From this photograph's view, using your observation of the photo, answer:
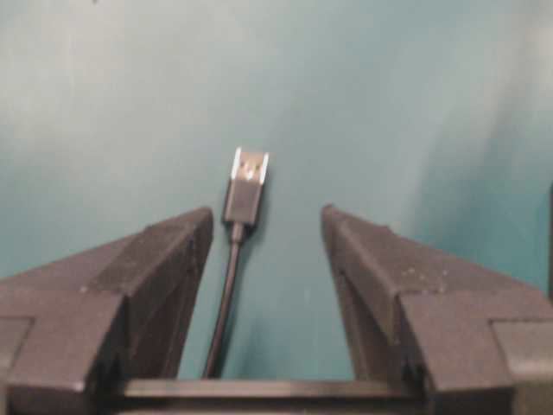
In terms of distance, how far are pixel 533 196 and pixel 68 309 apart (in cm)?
16.1

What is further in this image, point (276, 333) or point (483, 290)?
point (276, 333)

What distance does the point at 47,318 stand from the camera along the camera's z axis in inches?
3.00

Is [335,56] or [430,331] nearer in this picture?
[430,331]

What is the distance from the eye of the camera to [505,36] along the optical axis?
0.680 feet

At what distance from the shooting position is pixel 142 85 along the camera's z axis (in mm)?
180

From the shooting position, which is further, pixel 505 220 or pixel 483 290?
pixel 505 220

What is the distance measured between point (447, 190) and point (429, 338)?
0.121 meters

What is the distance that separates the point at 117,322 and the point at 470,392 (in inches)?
1.85

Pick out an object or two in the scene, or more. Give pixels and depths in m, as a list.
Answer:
- USB (245, 190): 0.170 m

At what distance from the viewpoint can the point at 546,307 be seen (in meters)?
0.080

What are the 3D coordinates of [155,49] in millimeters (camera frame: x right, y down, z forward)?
(-39, -54, 183)

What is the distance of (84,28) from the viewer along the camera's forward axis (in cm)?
18.0

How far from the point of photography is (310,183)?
181 mm

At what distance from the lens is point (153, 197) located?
6.71 inches

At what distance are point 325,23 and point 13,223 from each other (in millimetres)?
122

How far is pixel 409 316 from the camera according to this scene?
0.078 meters

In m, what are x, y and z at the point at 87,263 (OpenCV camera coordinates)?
(-0.032, 0.008, 0.096)
